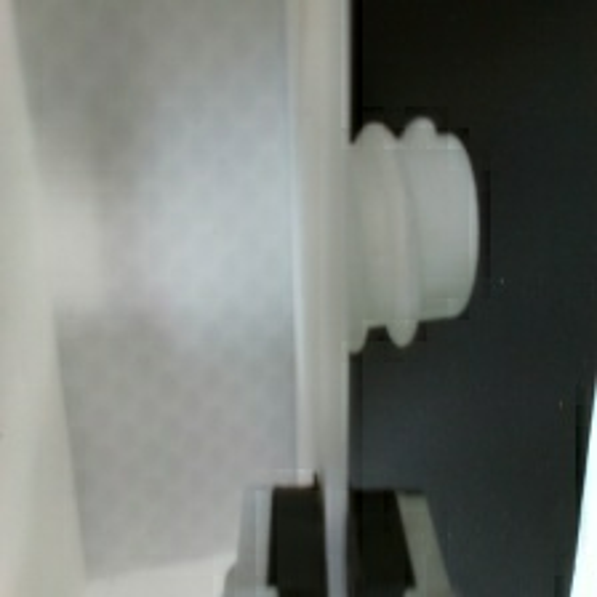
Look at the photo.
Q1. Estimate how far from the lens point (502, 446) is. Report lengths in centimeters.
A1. 13.6 centimeters

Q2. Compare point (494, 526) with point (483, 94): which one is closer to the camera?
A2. point (483, 94)

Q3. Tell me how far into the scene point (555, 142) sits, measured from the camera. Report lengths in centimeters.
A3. 12.0 centimeters

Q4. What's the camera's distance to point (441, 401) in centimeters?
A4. 12.9 centimeters

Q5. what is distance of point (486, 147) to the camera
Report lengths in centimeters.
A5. 11.7 centimeters

